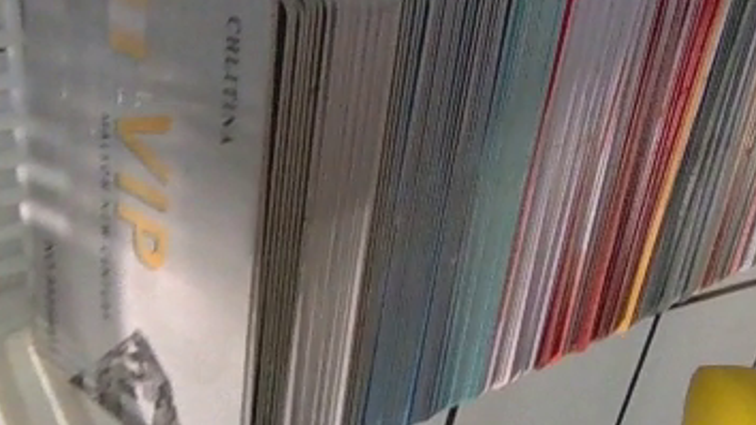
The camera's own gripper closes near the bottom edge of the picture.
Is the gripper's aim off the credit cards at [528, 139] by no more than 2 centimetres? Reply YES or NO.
NO
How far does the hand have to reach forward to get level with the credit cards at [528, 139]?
5.2 centimetres
